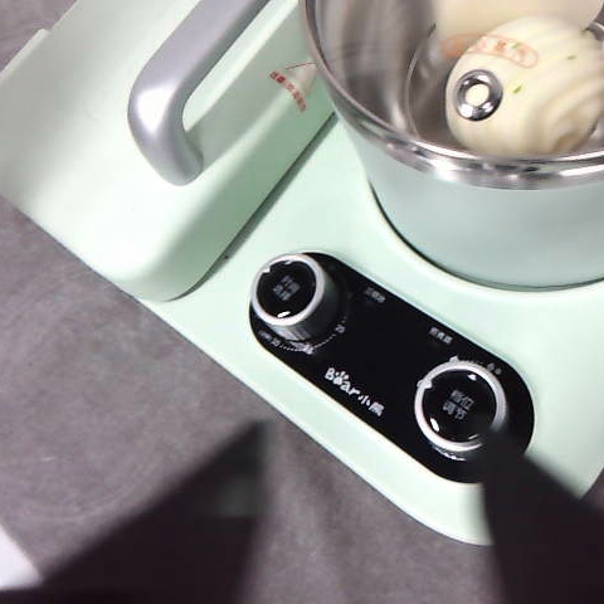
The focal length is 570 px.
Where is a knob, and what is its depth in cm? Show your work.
Pixel: (296, 296)
Edge pixels: (264, 266), (328, 329)
Size in the image = √((328 - 264)² + (329 - 266)²) = 90 px
Actual size ≈ 3.8 cm
Depth = focal length · actual size / size in the image = 570 · 3.8 / 90 = 24.1 cm
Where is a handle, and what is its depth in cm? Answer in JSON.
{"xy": [186, 57], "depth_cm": 22.1}
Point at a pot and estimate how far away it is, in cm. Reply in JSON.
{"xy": [559, 220], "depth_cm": 17.6}
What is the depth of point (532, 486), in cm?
9.0
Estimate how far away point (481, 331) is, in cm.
22.9
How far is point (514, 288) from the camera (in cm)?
23.0
